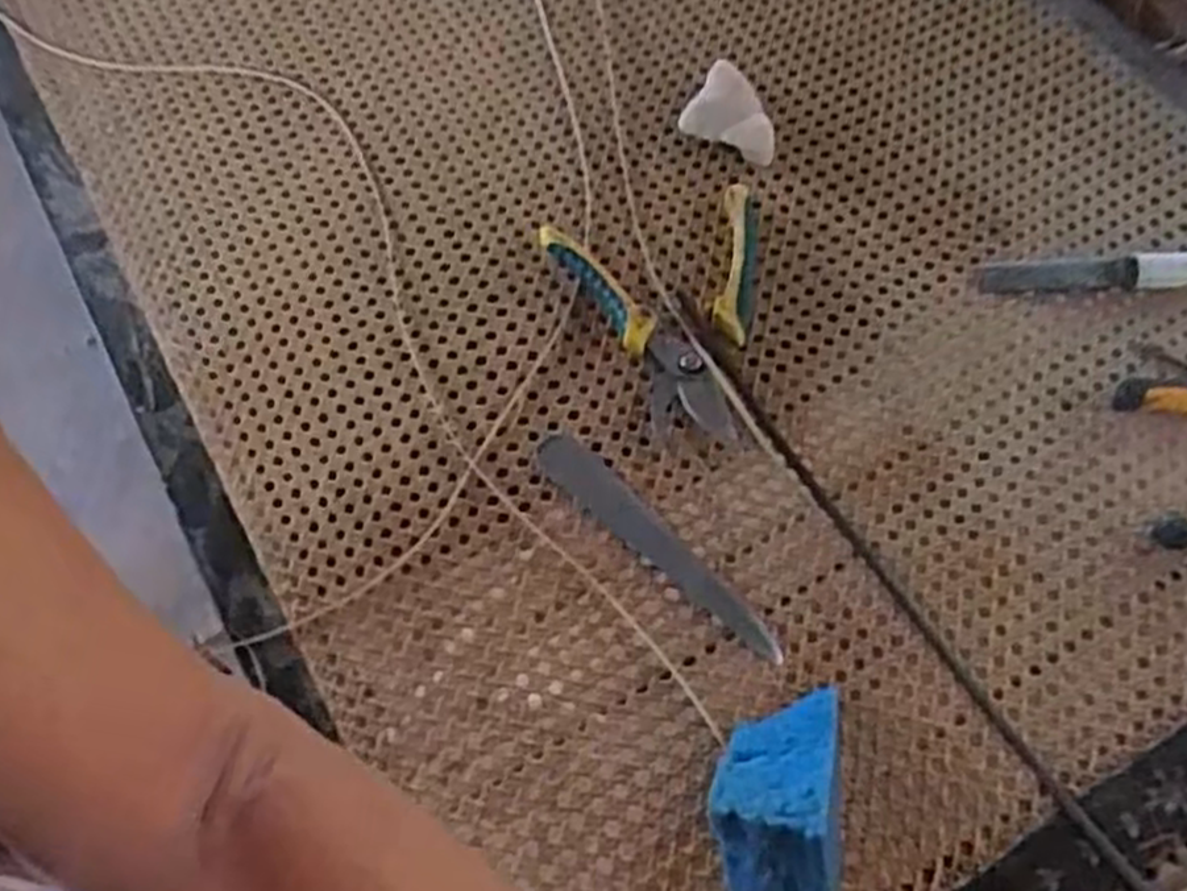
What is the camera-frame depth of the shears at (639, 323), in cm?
64.5
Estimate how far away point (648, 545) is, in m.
0.58
